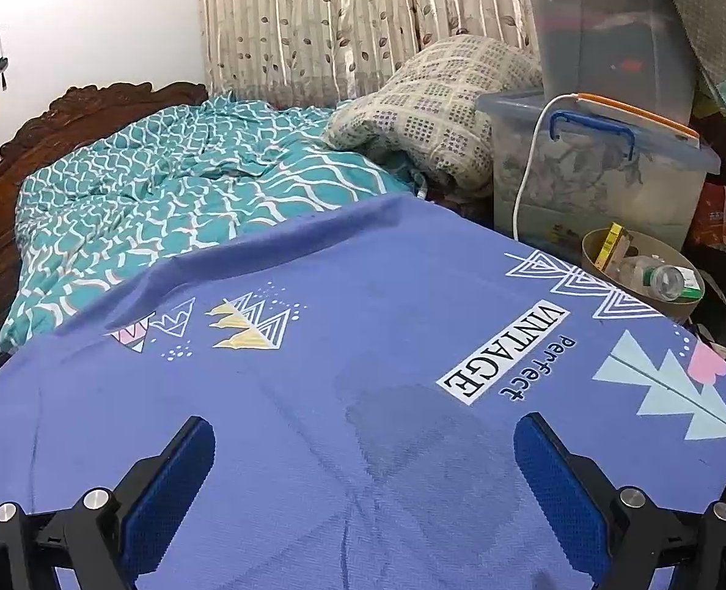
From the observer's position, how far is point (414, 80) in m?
0.804

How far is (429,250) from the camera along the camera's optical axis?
0.501 metres

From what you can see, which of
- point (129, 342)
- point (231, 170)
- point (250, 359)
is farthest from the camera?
point (231, 170)

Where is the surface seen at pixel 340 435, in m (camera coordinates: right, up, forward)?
(-0.017, -0.104, 0.265)

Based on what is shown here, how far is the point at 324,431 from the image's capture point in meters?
0.268

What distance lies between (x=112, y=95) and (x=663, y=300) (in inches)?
95.71

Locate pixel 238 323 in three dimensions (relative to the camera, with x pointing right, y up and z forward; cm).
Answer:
(-14.2, -3.1, 41.2)

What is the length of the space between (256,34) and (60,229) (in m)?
1.501

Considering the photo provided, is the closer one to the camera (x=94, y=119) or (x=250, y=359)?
(x=250, y=359)

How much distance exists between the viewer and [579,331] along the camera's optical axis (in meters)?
0.326

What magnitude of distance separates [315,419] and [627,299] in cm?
35.5

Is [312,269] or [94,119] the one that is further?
[94,119]

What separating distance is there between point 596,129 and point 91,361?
0.794m

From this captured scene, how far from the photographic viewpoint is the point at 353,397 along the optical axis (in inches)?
11.65

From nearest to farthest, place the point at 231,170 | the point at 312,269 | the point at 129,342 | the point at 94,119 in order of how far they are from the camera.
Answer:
the point at 129,342, the point at 312,269, the point at 231,170, the point at 94,119

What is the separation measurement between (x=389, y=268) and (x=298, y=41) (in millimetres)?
1604

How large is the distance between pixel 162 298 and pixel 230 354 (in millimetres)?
199

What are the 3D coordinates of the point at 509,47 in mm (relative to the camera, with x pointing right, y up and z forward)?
(447, 773, 913)

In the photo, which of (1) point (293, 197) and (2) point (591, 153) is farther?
(1) point (293, 197)

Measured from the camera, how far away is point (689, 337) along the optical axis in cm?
28.3

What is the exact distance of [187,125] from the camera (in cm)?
171.6

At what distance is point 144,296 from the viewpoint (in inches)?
18.36

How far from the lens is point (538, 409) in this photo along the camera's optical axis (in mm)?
258
